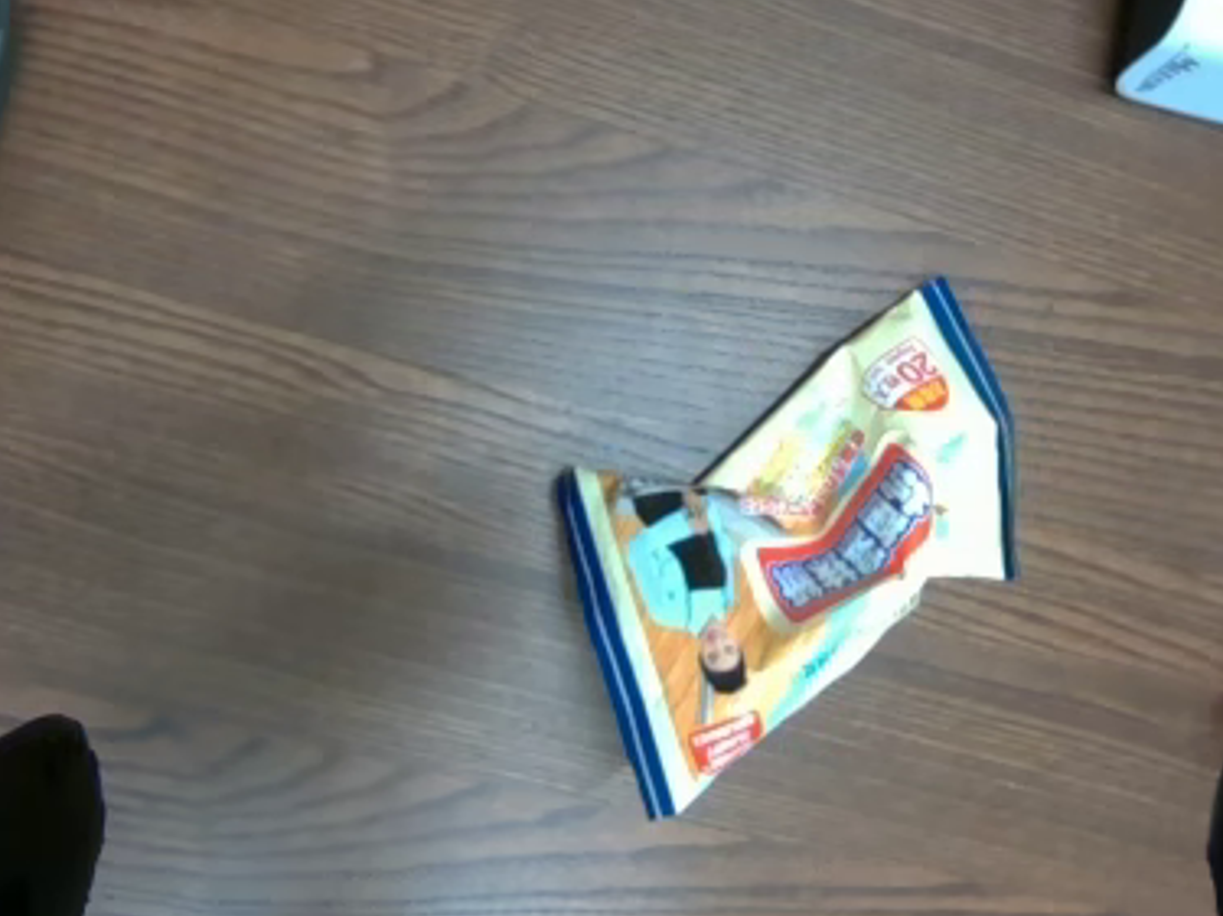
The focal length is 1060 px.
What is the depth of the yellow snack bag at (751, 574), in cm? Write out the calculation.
Physical span ≈ 19.6 cm
Edges: (600, 655), (1012, 437)
Apparent span = sqrt((1012 - 600)^2 + (655 - 437)^2) = 466 px
Depth = focal length * physical span / apparent span = 1060 * 19.6 / 466 = 44.6 cm
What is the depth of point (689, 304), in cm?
46.4
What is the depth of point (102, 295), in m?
0.424
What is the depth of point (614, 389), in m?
0.458
